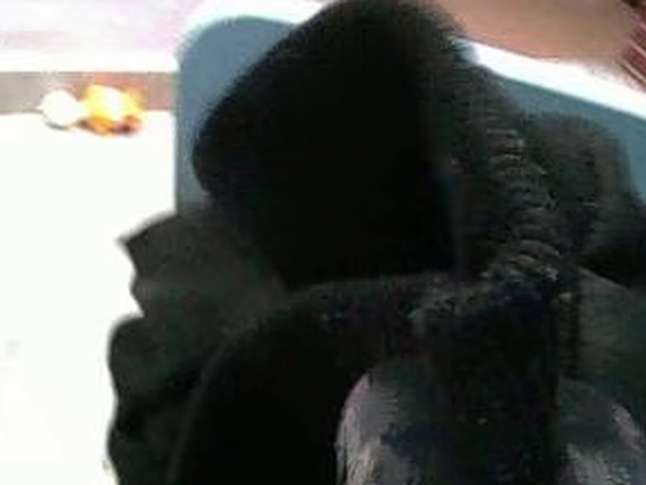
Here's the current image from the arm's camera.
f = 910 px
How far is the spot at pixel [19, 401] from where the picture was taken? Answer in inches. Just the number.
38.1
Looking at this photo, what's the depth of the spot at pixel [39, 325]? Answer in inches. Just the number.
41.3
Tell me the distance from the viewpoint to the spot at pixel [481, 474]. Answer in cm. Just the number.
6.6
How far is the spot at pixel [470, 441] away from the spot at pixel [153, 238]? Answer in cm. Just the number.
25.0
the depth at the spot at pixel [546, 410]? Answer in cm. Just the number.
6.7
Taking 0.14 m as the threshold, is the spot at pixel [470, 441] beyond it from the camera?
No
